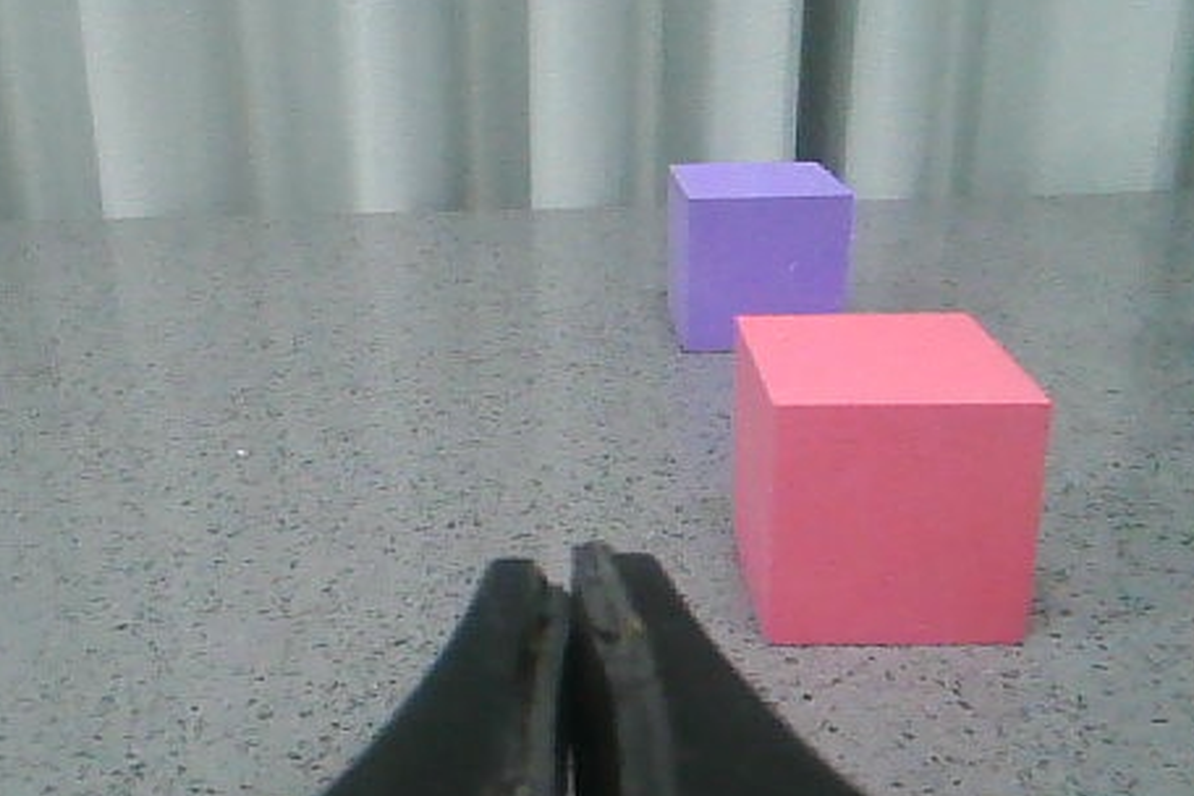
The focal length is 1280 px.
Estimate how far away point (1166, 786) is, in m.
0.249
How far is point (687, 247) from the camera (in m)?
0.468
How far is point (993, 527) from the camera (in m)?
0.285
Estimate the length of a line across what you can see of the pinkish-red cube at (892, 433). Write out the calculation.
Real size ≈ 8.0 cm
Edge pixels: (892, 315), (892, 642)
Size in the image = 642 - 315 = 327 px
